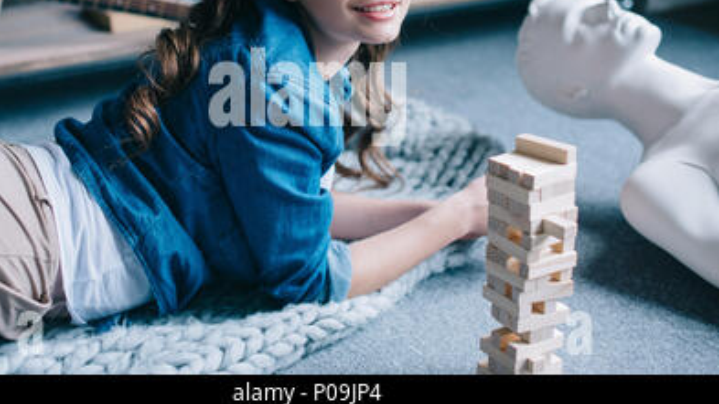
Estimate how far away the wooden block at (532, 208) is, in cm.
86.4
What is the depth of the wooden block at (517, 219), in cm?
87.2
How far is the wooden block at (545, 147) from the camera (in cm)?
87.2
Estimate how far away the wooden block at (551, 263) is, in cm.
87.8
